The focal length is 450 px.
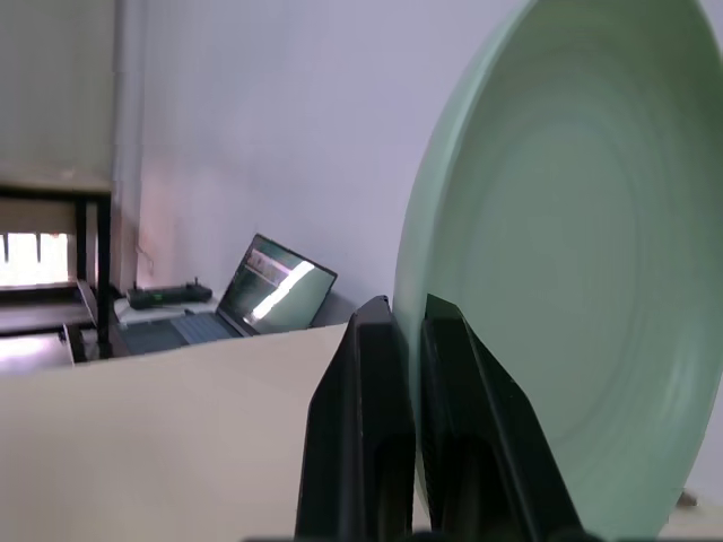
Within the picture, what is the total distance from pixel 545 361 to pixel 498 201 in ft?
0.20

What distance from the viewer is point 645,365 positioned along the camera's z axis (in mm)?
177

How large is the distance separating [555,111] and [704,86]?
0.209 ft

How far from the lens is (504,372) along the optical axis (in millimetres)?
71

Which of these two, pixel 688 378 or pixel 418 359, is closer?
pixel 418 359

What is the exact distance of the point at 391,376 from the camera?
67mm

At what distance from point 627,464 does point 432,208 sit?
0.487 feet

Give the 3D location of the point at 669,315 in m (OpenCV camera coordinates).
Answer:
(0.127, 0.018, 0.179)

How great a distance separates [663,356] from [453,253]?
4.94 inches

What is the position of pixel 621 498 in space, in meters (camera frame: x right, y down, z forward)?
(0.094, 0.081, 0.157)

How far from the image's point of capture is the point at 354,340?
0.07 m

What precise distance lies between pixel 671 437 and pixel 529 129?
5.31 inches

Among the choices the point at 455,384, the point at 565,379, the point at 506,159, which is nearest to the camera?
the point at 455,384

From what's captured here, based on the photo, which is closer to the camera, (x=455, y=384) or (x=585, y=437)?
(x=455, y=384)

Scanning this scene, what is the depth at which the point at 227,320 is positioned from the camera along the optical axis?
3.077 ft

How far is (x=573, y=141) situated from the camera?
138 millimetres

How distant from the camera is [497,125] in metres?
0.12

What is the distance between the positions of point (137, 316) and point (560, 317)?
3.040 ft

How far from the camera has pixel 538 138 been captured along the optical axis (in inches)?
5.03

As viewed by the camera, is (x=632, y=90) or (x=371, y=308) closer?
(x=371, y=308)

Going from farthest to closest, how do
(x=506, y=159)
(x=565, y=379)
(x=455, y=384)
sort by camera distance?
(x=565, y=379) > (x=506, y=159) > (x=455, y=384)

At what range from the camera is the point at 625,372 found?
6.84 inches

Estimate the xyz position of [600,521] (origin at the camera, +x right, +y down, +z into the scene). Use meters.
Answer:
(0.083, 0.085, 0.151)
